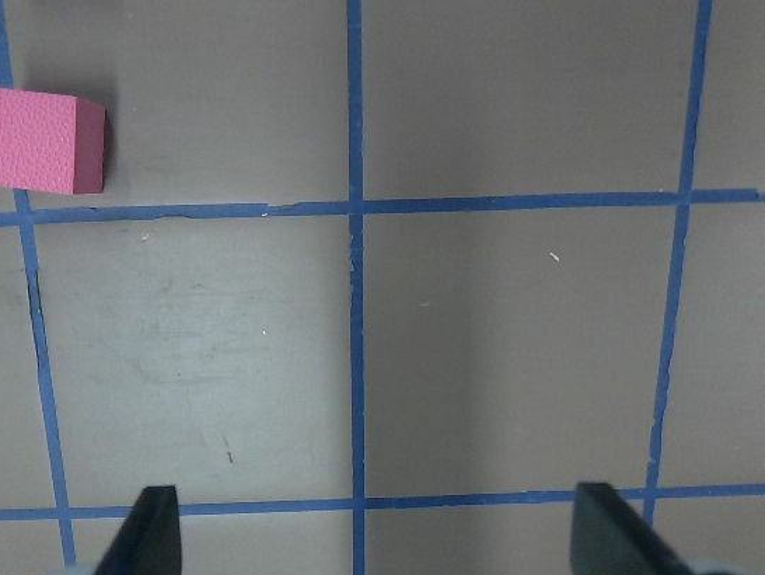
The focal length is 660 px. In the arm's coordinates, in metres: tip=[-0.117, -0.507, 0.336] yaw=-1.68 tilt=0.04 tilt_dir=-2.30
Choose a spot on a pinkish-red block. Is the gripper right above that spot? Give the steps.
Pinkish-red block: at (39, 138)
Where the gripper would land: (337, 281)
Error right in the image ≈ -0.185 m
Error up in the image ≈ 0.103 m
Image right, in the arm's axes = (cos(yaw), sin(yaw)) = (cos(-1.68), sin(-1.68)) = (-0.109, -0.994)
Image up, in the arm's axes = (-sin(yaw), cos(yaw)) = (0.994, -0.109)
Move = error right × image right + error up × image up = -0.185 × (-0.109, -0.994) + 0.103 × (0.994, -0.109) = (0.123, 0.173) m
Goal = tip + move = (-0.117, -0.507) + (0.123, 0.173) = (0.006, -0.334) m
Length of the move = √(0.123² + 0.173²) = 0.212 m
Lined up (within 0.02 m)? 0.212 ≥ 0.02, so no
